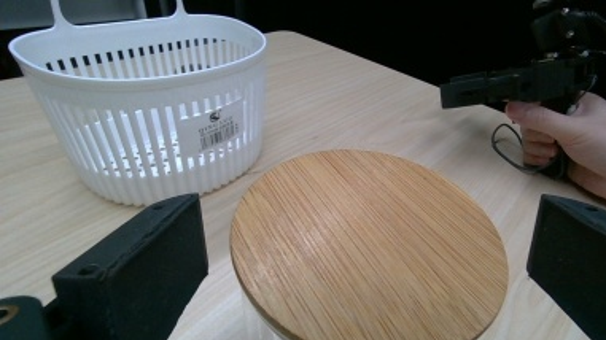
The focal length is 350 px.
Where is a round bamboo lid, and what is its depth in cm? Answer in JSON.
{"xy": [350, 208], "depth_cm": 9.1}
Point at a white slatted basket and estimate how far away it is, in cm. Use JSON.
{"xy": [145, 119], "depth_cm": 20.4}
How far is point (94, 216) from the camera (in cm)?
24.1
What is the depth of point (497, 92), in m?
0.299
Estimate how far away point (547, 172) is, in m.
0.349
